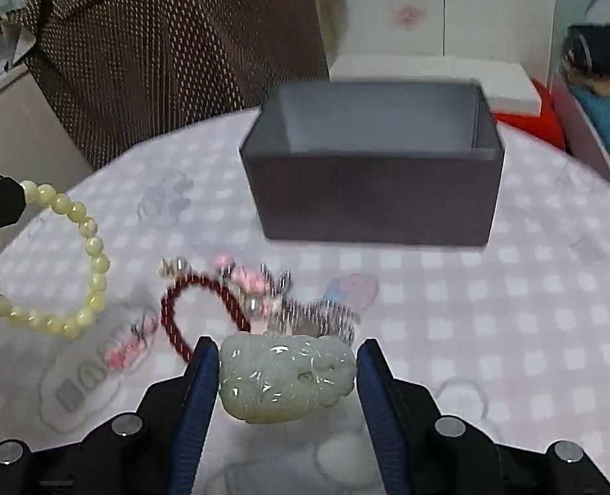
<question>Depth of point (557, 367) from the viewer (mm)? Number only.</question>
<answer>172</answer>
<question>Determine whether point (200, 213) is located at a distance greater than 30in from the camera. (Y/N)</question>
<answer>N</answer>
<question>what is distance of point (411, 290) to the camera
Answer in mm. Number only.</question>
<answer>222</answer>
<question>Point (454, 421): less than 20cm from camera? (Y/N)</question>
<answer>Y</answer>
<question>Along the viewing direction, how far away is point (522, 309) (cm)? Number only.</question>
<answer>20.0</answer>
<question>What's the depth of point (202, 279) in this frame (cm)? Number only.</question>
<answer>24.9</answer>
